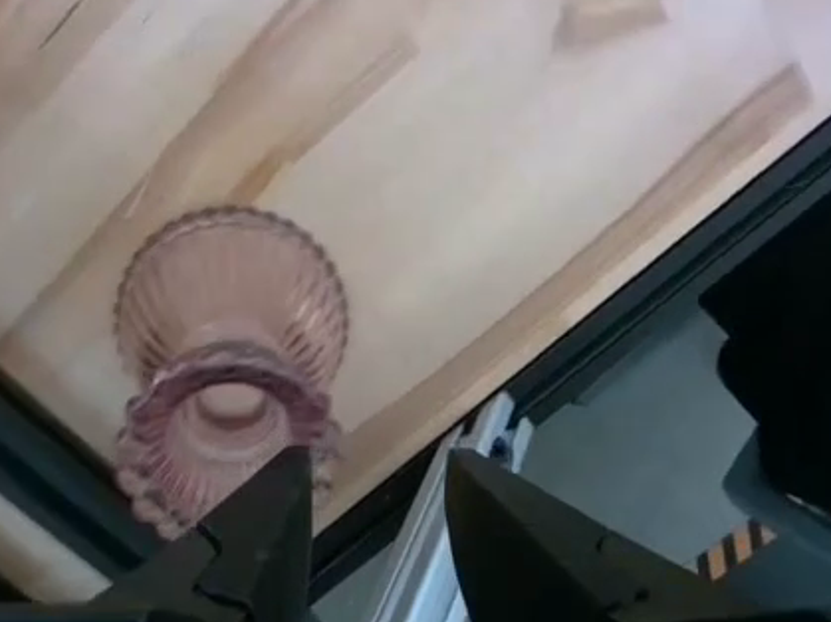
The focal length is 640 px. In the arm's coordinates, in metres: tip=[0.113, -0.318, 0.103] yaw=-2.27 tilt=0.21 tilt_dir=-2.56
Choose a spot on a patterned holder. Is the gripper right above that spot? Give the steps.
Patterned holder: at (231, 308)
Where the gripper would land: (291, 293)
Error right in the image ~ -0.019 m
Error up in the image ~ -0.003 m
Image right, in the arm's axes = (cos(yaw), sin(yaw)) = (cos(-2.27), sin(-2.27)) = (-0.644, -0.765)
Image up, in the arm's axes = (-sin(yaw), cos(yaw)) = (0.765, -0.644)
Move = error right * image right + error up * image up = -0.019 * (-0.644, -0.765) + (-0.003) * (0.765, -0.644) = (0.010, 0.016) m
Goal = tip + move = (0.113, -0.318) + (0.010, 0.016) = (0.123, -0.302) m
Length of the move = sqrt(0.010**2 + 0.016**2) = 0.019 m
Lined up (within 0.02 m)? 0.019 < 0.02, so yes
